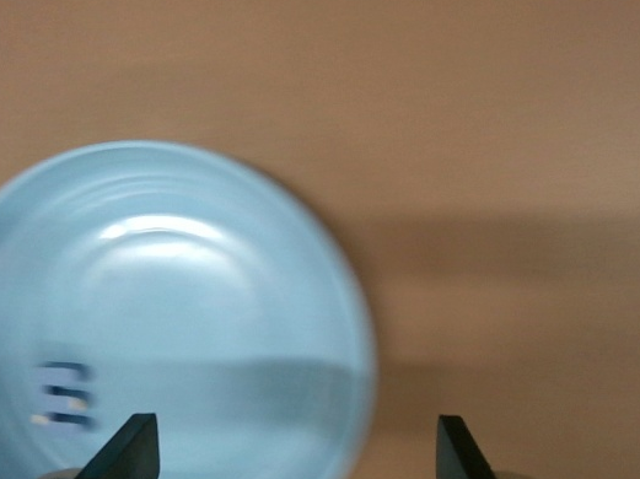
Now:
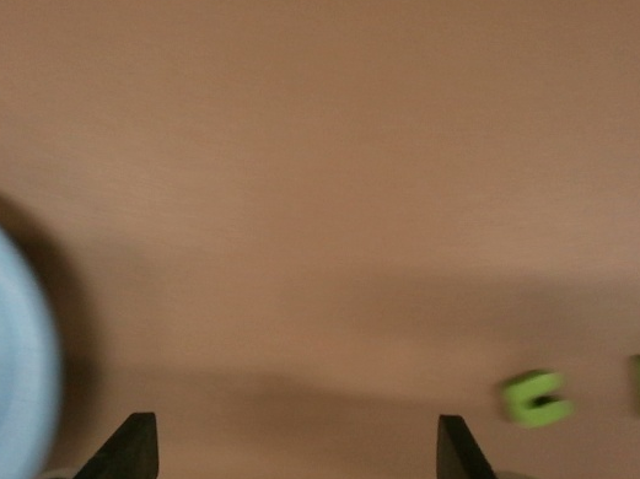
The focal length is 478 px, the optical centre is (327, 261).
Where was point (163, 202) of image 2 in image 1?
[444, 165]
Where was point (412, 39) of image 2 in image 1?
out of view
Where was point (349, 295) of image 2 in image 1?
out of view
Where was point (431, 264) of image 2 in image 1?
out of view
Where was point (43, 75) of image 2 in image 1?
[305, 39]
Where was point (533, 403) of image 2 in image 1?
out of view
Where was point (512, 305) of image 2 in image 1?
out of view
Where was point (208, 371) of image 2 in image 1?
[499, 338]
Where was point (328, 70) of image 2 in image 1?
[619, 4]
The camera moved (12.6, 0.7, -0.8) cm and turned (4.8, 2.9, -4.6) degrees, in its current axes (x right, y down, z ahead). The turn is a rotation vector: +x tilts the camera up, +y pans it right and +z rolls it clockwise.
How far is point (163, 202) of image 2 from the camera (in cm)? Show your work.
Match in image 1: (444, 165)
Lens distortion: small
Without the rotation = (444, 165) rotated by (-4.8, -2.9, 4.6) degrees = (423, 215)
Shift in x = 423 − 163 = 260 px
Pixels from centre = 423 − 327 = 96 px
Depth = (focal length × move right − pixels from centre × move ahead) ÷ shift = (478 × 12.6 − 96 × (-0.8)) ÷ 260 = (6022.8 − (-76.8)) ÷ 260 = 6099.6 ÷ 260 = 23.5 cm
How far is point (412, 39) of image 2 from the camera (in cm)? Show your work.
Match in image 1: out of view, so can't triangulate
Depth by eye ≈ 23.2 cm
